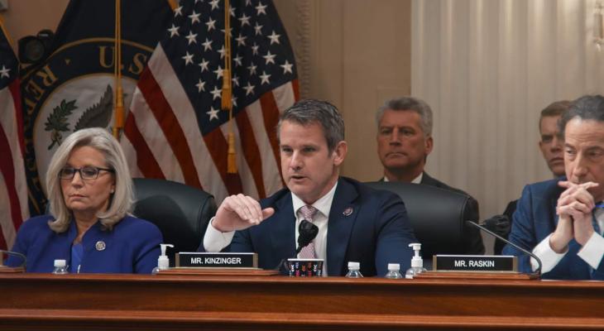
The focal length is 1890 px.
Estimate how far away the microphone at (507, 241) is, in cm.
599.3
